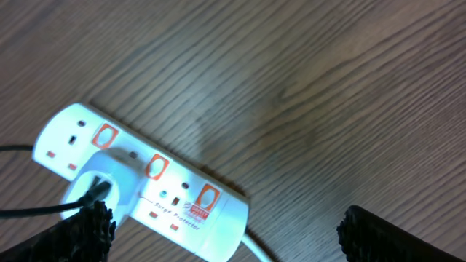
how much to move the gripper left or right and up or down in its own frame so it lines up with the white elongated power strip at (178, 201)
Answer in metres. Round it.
0.05 meters left, then 0.08 meters down
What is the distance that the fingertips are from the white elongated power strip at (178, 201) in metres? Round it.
0.13 meters
